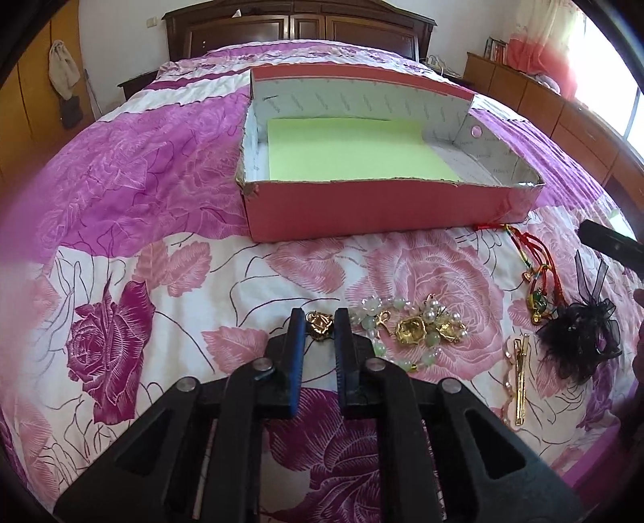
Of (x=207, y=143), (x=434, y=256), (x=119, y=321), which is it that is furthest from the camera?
(x=207, y=143)

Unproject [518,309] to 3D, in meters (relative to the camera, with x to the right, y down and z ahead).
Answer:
(0.145, 0.038, 0.132)

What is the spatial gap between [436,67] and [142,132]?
2.085 meters

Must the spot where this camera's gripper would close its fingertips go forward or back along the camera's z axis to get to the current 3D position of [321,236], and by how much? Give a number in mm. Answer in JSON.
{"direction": "forward", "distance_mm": 26}

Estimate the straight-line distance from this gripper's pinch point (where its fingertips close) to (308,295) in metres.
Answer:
0.015

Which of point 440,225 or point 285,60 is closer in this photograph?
point 440,225

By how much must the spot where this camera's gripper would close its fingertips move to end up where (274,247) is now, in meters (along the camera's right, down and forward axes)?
(-0.026, -0.040, 0.021)

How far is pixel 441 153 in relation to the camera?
257 millimetres

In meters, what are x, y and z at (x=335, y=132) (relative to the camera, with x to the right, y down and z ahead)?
(0.019, -0.137, 0.250)

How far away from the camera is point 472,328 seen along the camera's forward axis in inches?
4.95

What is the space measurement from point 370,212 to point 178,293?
12.1cm

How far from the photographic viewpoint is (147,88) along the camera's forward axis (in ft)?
1.744

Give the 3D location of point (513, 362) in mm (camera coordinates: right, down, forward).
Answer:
(121, 66, 106)

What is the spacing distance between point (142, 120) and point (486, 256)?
21.65 inches

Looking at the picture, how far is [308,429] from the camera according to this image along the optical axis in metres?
0.085

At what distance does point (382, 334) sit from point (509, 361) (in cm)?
8.8

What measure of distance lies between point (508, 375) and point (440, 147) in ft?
0.901

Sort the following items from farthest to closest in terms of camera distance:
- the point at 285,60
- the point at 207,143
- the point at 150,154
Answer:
1. the point at 285,60
2. the point at 207,143
3. the point at 150,154

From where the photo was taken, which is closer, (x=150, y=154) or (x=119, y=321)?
(x=119, y=321)

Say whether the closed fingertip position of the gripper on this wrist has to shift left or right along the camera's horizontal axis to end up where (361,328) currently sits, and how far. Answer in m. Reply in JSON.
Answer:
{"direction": "right", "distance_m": 0.023}

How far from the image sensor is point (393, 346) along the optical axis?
12.0 centimetres

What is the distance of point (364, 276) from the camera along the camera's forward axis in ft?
0.475

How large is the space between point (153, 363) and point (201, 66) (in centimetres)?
126.2

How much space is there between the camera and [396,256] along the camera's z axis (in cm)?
15.7

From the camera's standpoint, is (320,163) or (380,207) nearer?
(380,207)

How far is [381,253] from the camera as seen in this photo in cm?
15.6

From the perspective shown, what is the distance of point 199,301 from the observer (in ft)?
0.391
